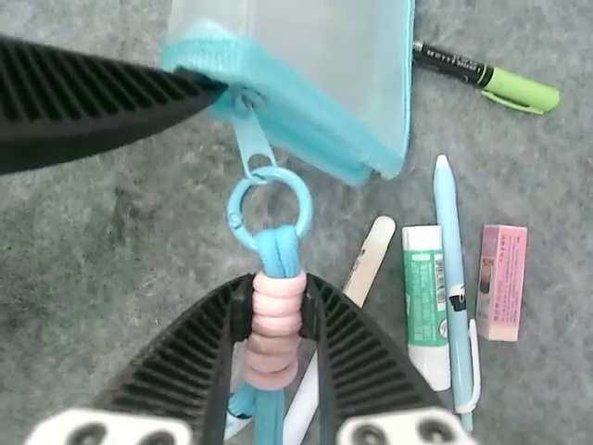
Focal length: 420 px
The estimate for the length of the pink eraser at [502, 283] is 6.1 cm.
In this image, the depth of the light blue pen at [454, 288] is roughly 21.9 cm.
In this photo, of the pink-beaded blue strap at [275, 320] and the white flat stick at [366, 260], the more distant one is the white flat stick.
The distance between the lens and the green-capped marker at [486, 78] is 23.1 cm.
